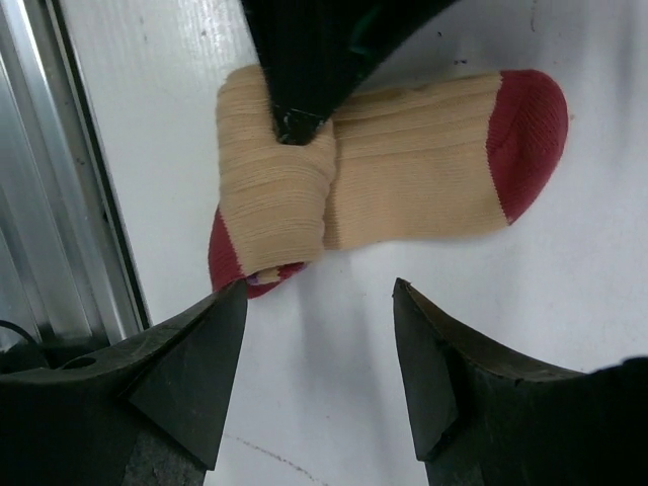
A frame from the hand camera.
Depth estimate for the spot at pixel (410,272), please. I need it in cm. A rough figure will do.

The camera is 22 centimeters from the spot at pixel (410,272).

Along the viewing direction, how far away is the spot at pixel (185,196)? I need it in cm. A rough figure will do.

Estimated at 21 centimeters.

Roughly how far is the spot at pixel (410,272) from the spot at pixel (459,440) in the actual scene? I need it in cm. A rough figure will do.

Straight line: 15 centimeters.

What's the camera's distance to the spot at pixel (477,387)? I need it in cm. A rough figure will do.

Around 6 centimeters.

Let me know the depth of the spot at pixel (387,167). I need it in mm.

Around 190 millimeters.

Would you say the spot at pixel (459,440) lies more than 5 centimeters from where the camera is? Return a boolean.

true

